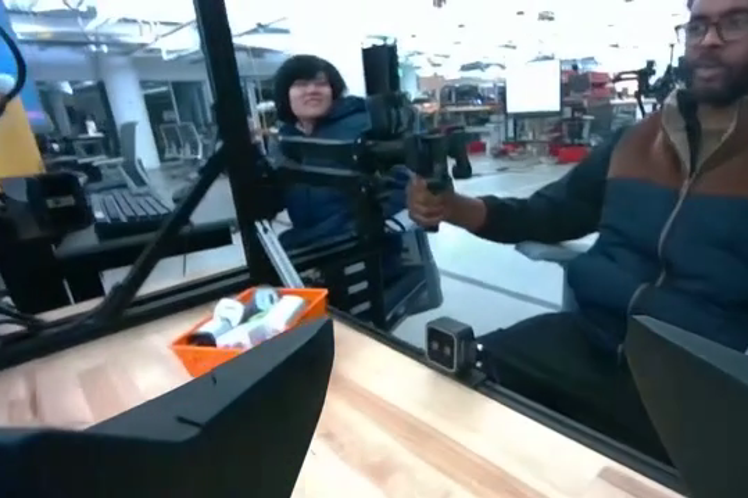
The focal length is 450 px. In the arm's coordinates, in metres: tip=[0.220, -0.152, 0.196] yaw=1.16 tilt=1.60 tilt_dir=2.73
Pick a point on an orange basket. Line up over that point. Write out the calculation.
Orange basket: at (203, 358)
Where the gripper would land: below the picture
Offset right in the picture: about -0.263 m
Offset up in the picture: about 0.295 m
Picture right, in the arm's axes = (cos(yaw), sin(yaw)) = (cos(1.16), sin(1.16)) = (0.399, 0.917)
Picture up, in the arm's axes = (-sin(yaw), cos(yaw)) = (-0.917, 0.399)
Move = offset right * picture right + offset up * picture up = -0.263 * (0.399, 0.917) + 0.295 * (-0.917, 0.399) = (-0.375, -0.123) m
Goal = tip + move = (0.220, -0.152) + (-0.375, -0.123) = (-0.155, -0.275) m
Length of the move = sqrt((-0.375)^2 + (-0.123)^2) = 0.395 m
Already lined up (within 0.02 m)? 0.395 >= 0.02, so no
